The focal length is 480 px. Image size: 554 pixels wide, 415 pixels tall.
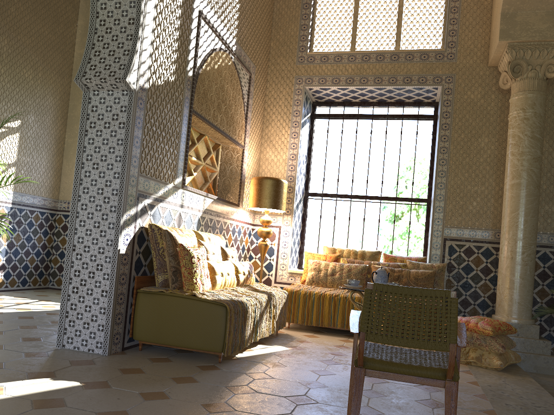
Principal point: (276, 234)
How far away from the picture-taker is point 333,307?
849 cm

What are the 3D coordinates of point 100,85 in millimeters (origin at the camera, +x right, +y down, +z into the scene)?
(-2079, -1751, 5637)

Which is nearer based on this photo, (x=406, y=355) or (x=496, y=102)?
(x=406, y=355)

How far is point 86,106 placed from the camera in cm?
575

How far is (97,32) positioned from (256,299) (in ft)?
12.8

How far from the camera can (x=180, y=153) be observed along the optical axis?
6882 mm

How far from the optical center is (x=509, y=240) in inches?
326

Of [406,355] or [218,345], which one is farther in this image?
[218,345]

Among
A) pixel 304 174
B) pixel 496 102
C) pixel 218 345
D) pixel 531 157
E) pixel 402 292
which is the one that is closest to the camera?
pixel 402 292

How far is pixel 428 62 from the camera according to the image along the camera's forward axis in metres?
9.65

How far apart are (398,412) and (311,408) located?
0.82 m

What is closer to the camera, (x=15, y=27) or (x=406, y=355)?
(x=406, y=355)

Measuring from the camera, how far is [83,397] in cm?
402

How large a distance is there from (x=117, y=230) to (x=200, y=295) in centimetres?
123

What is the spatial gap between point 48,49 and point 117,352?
849 cm

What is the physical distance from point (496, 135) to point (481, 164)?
61cm

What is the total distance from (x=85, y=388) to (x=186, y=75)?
451 cm

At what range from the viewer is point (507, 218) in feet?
27.4

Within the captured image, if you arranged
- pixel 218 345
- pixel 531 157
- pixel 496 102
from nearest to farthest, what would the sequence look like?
pixel 218 345, pixel 531 157, pixel 496 102

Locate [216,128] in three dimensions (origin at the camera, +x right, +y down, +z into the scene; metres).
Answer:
(-1.02, -1.76, 8.00)

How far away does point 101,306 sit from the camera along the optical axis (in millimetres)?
5553

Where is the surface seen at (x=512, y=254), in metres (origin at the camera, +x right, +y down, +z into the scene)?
(4.04, 0.34, 8.21)

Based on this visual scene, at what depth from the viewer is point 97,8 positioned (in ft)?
19.0
